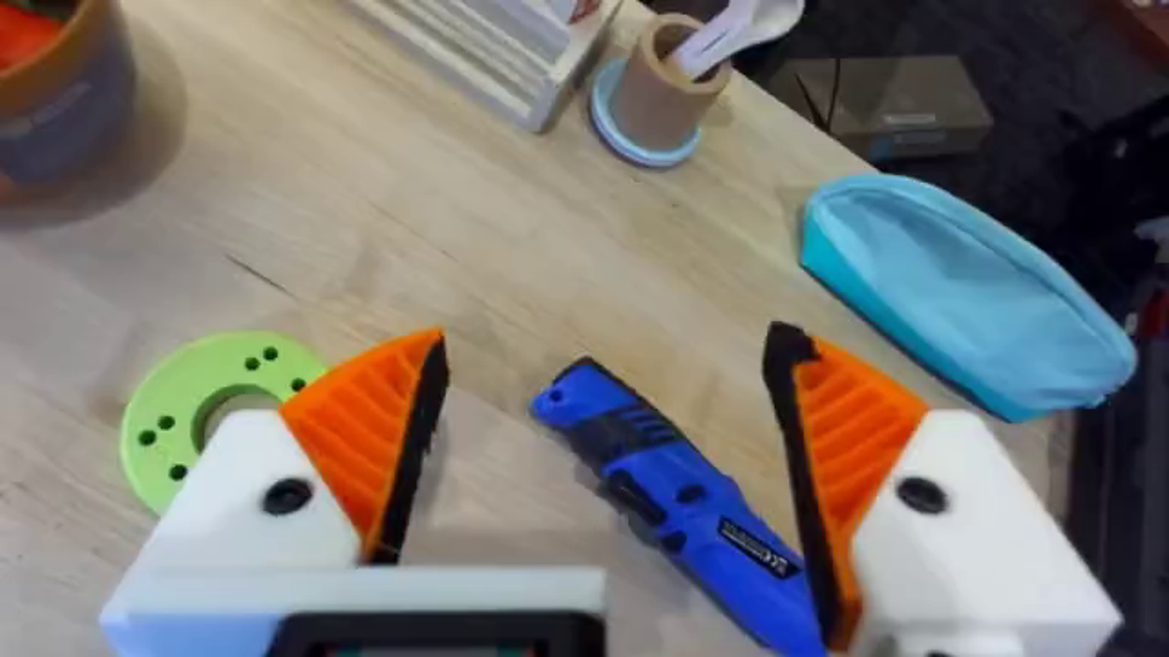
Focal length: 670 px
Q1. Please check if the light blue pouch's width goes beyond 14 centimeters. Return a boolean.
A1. False

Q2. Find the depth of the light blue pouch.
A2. 42.5 centimeters.

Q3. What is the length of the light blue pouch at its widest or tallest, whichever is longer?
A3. 23.0 centimeters.

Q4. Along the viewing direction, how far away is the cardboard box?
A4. 180.5 centimeters.

